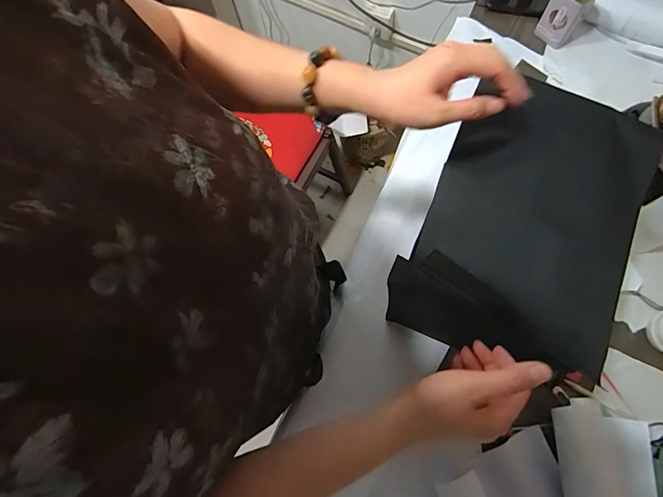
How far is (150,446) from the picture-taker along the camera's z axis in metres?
0.217

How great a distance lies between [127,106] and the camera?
211 mm

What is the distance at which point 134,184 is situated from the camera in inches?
8.02

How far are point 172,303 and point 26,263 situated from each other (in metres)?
0.069

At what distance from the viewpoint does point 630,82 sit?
835 mm

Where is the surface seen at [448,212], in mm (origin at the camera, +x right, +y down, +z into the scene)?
(129, -40, 425)

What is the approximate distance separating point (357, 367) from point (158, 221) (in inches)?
22.64

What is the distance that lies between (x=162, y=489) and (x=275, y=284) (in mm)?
146

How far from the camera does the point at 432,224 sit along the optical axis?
0.421 meters

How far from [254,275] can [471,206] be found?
0.877 feet

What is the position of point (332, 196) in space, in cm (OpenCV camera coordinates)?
(0.8, -20.1, 152.7)

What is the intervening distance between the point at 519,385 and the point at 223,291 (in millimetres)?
229

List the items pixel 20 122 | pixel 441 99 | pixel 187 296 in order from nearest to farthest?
pixel 20 122 → pixel 187 296 → pixel 441 99

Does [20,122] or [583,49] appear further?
[583,49]

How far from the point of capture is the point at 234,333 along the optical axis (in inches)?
10.38

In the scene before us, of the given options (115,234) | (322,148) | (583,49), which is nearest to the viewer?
(115,234)

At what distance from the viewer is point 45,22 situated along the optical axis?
0.185 metres

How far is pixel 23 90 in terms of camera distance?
0.172m

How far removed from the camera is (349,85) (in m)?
0.379

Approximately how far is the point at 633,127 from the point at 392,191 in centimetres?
43.6

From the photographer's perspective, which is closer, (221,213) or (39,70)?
(39,70)

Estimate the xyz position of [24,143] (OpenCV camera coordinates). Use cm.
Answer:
(-11.8, -4.1, 16.7)

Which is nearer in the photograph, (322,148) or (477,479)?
(477,479)
